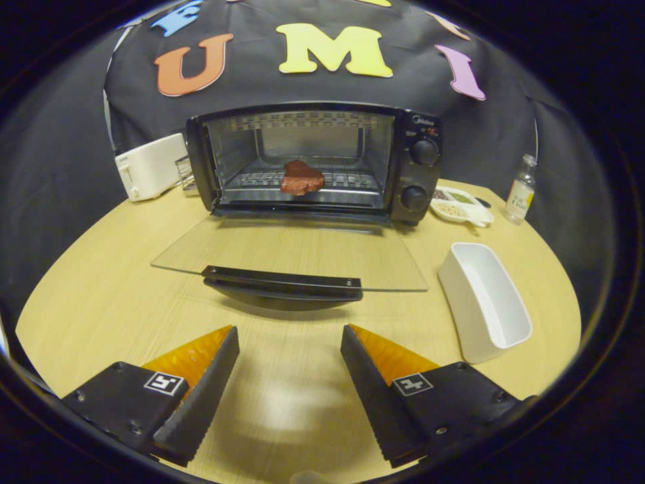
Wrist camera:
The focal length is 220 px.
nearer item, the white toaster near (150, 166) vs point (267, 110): Point (267, 110)
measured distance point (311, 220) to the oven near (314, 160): 21cm
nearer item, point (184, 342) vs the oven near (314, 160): Point (184, 342)
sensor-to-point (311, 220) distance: 34cm
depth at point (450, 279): 21cm
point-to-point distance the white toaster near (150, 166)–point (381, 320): 59cm
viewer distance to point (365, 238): 31cm
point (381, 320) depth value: 19cm
